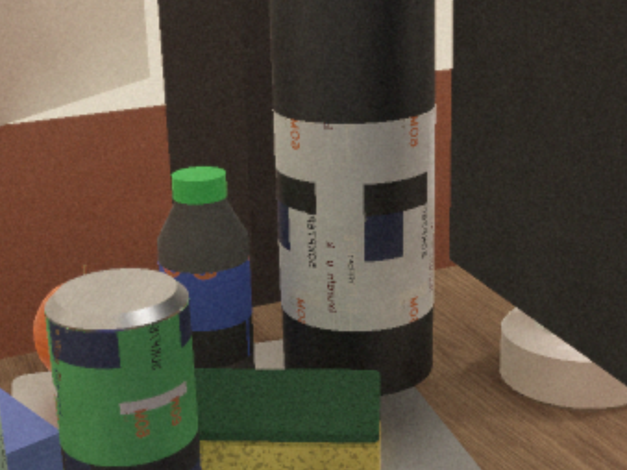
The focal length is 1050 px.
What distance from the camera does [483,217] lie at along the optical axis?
0.51m

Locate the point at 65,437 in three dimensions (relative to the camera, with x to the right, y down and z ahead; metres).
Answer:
(-0.092, 0.075, 0.387)

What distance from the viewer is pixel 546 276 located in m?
0.46

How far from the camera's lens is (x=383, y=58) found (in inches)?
20.74

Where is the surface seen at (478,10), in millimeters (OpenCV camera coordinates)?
(75, -103, 486)

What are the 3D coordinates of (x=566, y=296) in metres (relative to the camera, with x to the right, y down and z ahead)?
(0.106, 0.026, 0.447)

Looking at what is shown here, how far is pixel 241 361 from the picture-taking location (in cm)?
59.9

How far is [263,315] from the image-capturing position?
699 mm

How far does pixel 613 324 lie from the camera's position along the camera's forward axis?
418 mm

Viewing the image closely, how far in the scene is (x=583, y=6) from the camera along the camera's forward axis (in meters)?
0.41

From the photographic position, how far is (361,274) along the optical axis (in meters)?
0.56

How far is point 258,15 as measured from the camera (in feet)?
7.63
